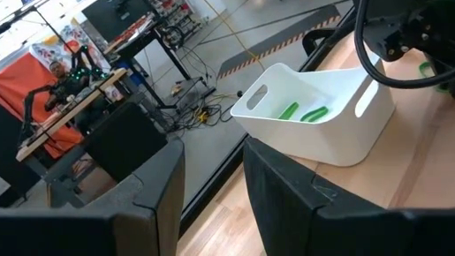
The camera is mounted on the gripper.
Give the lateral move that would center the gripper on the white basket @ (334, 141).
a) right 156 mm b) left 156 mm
a)
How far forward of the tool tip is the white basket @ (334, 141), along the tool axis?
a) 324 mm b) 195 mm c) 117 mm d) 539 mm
b)
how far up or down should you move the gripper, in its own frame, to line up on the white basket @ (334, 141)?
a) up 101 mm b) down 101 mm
b)
